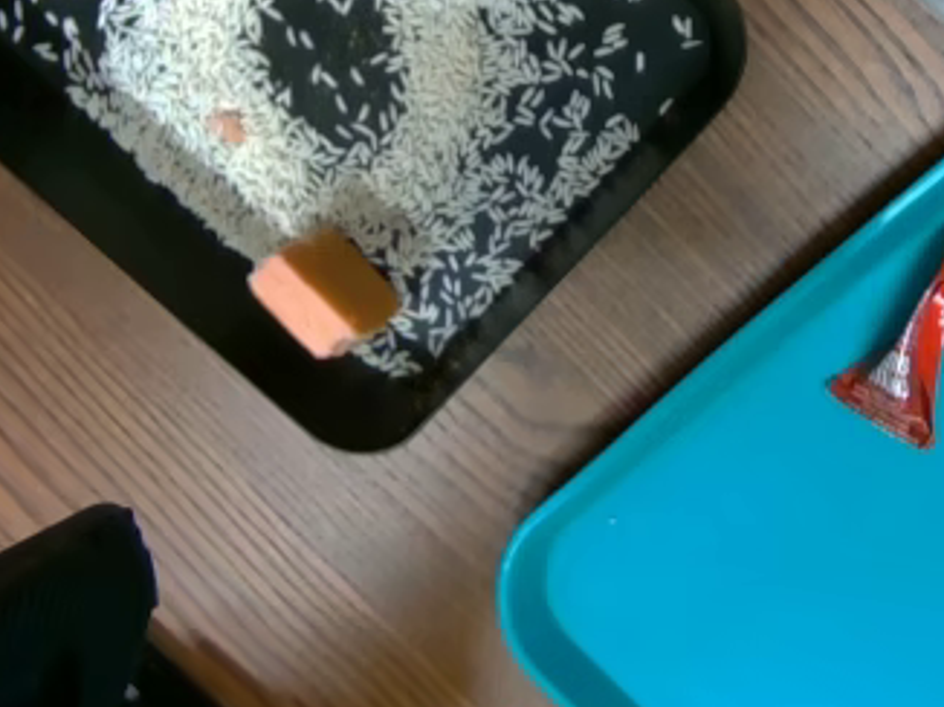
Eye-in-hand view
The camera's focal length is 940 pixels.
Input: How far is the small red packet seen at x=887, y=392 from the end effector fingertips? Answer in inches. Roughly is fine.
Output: roughly 9 inches
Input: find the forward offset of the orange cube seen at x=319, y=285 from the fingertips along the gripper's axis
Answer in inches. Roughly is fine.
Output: roughly 7 inches
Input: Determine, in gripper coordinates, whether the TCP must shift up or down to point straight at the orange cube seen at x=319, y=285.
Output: down
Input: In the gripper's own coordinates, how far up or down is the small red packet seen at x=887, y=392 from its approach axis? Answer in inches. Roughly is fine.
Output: down 4 inches
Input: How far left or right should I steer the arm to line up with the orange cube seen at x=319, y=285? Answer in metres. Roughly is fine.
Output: left 0.08 metres
